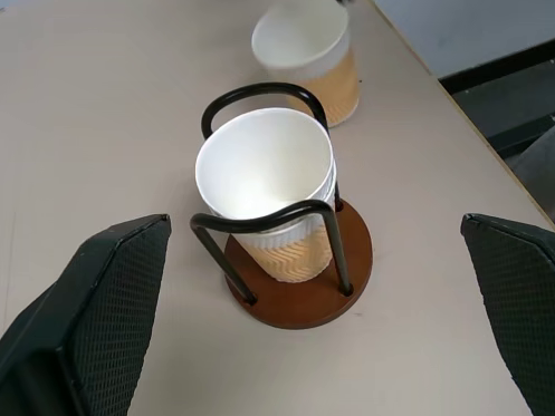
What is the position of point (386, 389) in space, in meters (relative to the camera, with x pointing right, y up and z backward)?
(0.064, -0.106, -0.259)

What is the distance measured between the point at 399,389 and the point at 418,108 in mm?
220

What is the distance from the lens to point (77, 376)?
0.202 ft

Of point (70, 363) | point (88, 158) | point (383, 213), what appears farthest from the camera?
point (88, 158)

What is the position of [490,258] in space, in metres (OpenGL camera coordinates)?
(0.045, -0.011, -0.093)

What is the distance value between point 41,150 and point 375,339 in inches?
14.35

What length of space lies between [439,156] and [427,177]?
2.2 cm

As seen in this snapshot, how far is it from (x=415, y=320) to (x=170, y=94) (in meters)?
0.309

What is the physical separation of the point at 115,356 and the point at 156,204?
11.86 inches

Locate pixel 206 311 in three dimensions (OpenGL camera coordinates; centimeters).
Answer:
(-4.9, -7.2, -30.6)

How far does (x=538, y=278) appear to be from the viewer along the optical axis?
7.6 cm

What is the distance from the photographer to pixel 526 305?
0.080 metres

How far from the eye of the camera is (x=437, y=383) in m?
0.255

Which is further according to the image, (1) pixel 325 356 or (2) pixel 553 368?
(1) pixel 325 356

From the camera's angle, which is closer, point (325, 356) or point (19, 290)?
point (325, 356)

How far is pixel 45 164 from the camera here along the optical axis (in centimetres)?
42.1

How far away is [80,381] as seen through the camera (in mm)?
62

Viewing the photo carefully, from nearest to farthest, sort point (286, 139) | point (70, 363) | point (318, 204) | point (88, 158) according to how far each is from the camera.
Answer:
1. point (70, 363)
2. point (318, 204)
3. point (286, 139)
4. point (88, 158)

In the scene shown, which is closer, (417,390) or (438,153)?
(417,390)

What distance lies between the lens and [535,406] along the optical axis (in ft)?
0.259

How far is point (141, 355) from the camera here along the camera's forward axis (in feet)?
0.278

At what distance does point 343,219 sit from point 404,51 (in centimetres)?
18.7

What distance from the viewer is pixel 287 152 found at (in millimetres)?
256
